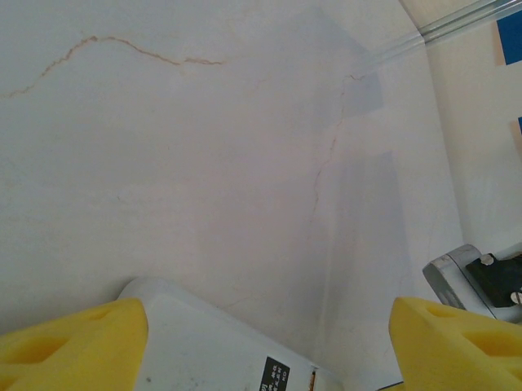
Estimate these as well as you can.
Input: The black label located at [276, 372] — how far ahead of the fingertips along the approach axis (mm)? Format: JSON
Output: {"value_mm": 21}
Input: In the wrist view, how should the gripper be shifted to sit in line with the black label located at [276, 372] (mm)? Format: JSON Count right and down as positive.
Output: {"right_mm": 5, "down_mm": 56}
